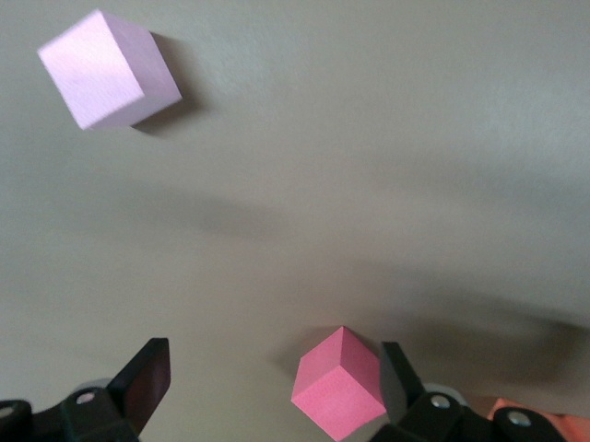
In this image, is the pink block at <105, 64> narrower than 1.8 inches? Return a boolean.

false

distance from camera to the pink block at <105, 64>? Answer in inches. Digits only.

9.7

